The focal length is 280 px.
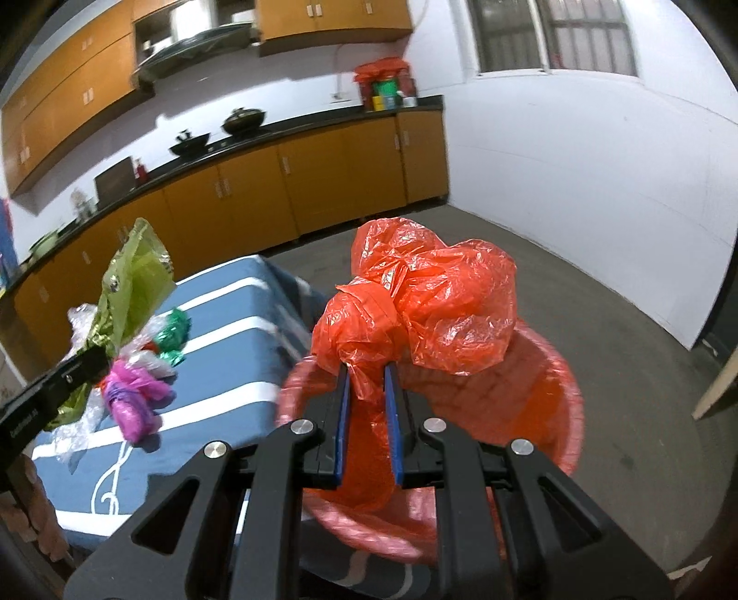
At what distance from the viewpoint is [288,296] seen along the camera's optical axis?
65.1 cm

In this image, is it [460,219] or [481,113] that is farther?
[460,219]

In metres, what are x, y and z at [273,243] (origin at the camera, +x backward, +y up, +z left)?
(-1.745, 0.375, 0.624)

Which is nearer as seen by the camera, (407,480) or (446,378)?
(407,480)

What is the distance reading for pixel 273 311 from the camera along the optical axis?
1.481 feet

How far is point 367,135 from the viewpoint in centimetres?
160.1

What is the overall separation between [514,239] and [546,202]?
31.9 centimetres

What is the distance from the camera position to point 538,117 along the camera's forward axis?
3.333ft

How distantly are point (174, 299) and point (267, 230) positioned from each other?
1316mm

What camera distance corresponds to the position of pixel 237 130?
57.63 inches

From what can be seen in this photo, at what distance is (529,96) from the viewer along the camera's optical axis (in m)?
0.994

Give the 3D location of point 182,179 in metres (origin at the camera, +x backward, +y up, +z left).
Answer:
(-1.306, 0.718, 1.114)

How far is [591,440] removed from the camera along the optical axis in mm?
535

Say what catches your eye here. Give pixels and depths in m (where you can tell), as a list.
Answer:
- red basket (568,416): 0.187 m
- orange bag (415,305)

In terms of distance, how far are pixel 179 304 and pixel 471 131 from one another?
182.6 cm

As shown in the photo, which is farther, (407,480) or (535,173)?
(535,173)

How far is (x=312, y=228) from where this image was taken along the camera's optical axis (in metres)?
1.806
